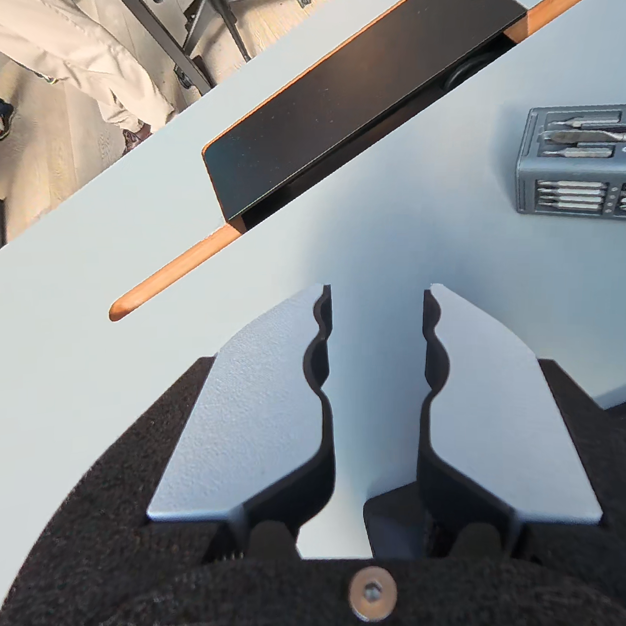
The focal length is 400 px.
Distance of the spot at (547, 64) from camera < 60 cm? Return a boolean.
true
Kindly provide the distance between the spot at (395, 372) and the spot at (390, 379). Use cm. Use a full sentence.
The distance separating the spot at (395, 372) and the spot at (390, 379) is roughly 0.5 cm.
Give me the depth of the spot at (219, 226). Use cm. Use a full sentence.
In camera coordinates, the spot at (219, 226) has a depth of 32.1 cm.
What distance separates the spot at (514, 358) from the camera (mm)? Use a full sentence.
The estimated depth of the spot at (514, 358) from the camera is 86 mm.
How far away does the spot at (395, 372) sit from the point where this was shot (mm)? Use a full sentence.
In this image, the depth of the spot at (395, 372) is roughly 209 mm.
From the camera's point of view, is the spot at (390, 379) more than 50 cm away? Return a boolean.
false
